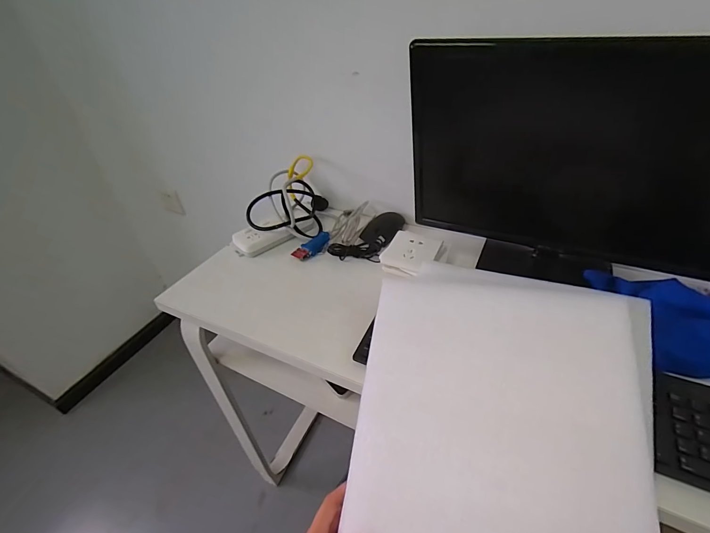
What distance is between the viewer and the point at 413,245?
0.629 metres

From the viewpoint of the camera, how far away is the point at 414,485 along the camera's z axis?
35.3 centimetres

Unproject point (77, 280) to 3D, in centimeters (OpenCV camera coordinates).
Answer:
(-67.1, 3.5, 87.0)

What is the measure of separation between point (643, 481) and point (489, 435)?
4.83 inches

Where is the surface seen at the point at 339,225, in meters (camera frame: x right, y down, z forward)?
(-0.033, -0.088, 0.773)

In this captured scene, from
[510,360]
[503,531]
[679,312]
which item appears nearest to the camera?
[503,531]

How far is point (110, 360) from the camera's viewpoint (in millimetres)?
1363

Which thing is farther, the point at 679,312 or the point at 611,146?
the point at 611,146

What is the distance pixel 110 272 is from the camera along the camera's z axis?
101.2 cm

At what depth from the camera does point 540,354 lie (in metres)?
0.377

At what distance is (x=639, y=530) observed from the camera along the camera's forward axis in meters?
0.290

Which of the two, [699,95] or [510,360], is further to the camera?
[699,95]

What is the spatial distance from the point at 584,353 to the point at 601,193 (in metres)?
0.325

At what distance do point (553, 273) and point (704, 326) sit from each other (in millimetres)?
214

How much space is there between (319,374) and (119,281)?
780 millimetres

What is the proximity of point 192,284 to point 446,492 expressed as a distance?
0.540 m

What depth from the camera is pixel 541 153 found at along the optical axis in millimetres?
592

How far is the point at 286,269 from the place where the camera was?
27.66 inches

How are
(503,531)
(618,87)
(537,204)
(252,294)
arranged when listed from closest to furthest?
(503,531), (618,87), (537,204), (252,294)

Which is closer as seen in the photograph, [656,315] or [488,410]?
[488,410]

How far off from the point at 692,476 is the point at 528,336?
19.6 centimetres

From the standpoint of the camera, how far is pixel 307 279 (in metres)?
0.695

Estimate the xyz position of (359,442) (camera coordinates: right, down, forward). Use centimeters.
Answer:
(0.5, 18.5, 37.9)
